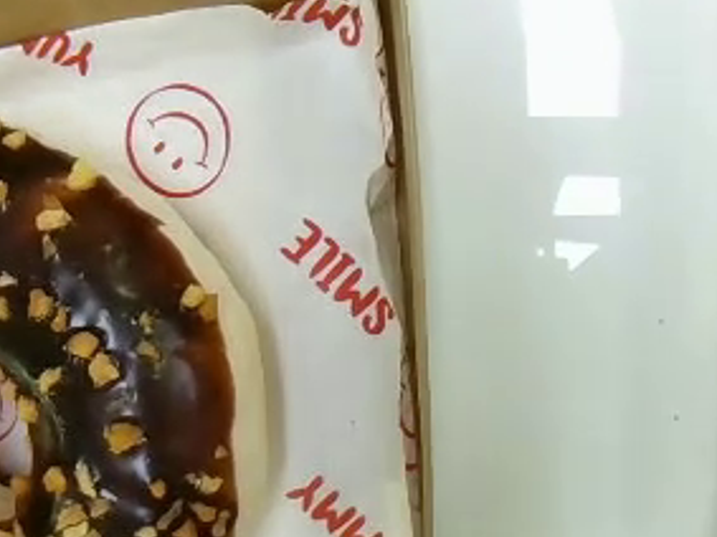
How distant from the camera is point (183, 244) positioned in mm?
131

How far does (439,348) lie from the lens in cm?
14.0

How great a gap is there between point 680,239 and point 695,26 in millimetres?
32

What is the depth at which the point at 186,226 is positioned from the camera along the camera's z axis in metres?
0.140

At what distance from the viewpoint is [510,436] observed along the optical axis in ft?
0.461

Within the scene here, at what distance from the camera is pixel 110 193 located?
0.122 meters

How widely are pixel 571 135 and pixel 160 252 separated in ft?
0.201

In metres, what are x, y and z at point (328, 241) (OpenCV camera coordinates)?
(-0.005, -0.004, 0.139)

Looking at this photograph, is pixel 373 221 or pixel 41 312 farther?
pixel 373 221

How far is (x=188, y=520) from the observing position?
11.7 centimetres

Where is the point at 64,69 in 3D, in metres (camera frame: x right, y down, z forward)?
(-0.046, -0.033, 0.140)

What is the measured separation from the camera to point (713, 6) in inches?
4.94

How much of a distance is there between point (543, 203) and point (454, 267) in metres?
0.016

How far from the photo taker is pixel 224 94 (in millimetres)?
137

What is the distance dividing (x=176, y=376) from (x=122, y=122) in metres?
0.046

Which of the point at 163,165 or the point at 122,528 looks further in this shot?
the point at 163,165

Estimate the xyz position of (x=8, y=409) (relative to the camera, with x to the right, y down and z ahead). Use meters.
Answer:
(-0.057, 0.021, 0.139)

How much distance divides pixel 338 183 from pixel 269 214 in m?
0.012

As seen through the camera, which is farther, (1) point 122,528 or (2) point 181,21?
(2) point 181,21

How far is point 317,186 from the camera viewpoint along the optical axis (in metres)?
0.138

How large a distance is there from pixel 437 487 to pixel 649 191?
57mm
